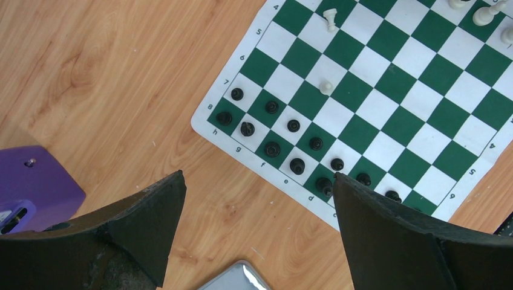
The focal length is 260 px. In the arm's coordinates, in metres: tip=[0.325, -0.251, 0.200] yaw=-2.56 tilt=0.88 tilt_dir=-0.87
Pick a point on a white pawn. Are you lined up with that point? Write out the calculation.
White pawn: pixel (485, 13)
Where the gripper would land, going straight down: (279, 158)
Error right in the image ≈ 0.230 m
Error up in the image ≈ 0.170 m
Image right, in the arm's axes = (cos(yaw), sin(yaw)) = (cos(-2.56), sin(-2.56)) = (-0.836, -0.549)
Image up, in the arm's axes = (-sin(yaw), cos(yaw)) = (0.549, -0.836)
Move = error right × image right + error up × image up = 0.230 × (-0.836, -0.549) + 0.170 × (0.549, -0.836) = (-0.099, -0.268) m
New position = tip + move = (0.325, -0.251) + (-0.099, -0.268) = (0.226, -0.519) m
Distance to move = √((-0.099)² + (-0.268)²) = 0.286 m
Lined up (within 0.02 m)? 0.286 ≥ 0.02, so no
